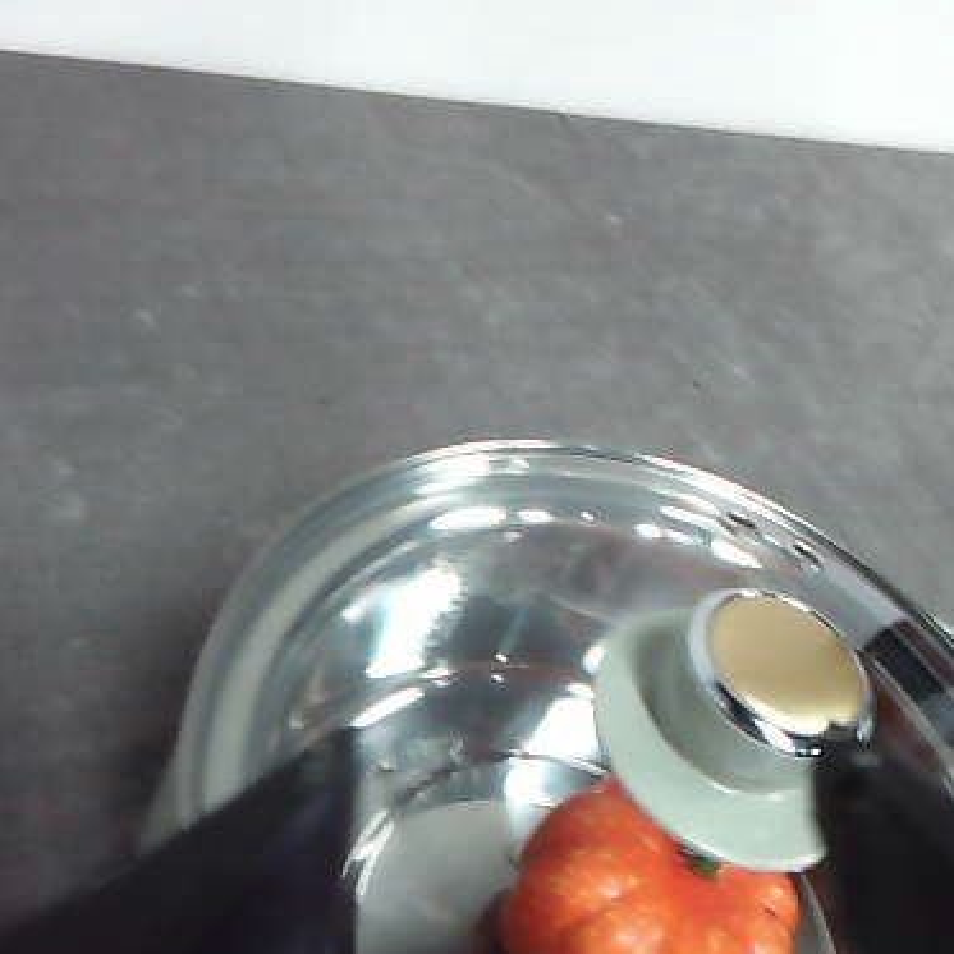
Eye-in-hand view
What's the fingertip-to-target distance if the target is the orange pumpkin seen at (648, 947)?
about 7.2 inches
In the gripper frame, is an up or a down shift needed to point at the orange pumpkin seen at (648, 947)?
down
